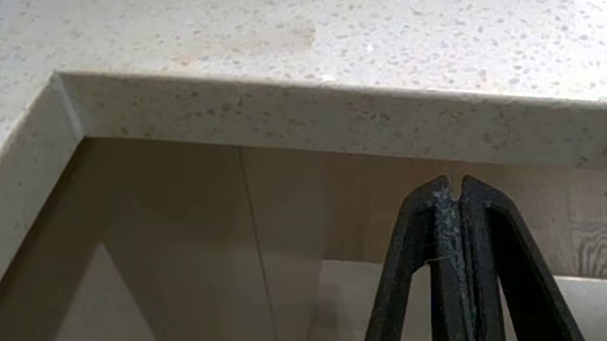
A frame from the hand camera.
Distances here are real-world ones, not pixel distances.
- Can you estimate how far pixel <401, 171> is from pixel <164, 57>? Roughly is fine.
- 124 centimetres
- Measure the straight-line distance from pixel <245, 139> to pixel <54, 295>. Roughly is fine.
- 13 centimetres
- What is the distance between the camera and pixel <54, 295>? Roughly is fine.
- 38 centimetres
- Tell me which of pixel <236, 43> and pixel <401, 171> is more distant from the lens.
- pixel <401, 171>
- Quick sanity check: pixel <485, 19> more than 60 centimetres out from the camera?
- nope
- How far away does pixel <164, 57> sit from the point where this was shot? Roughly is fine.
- 35 centimetres
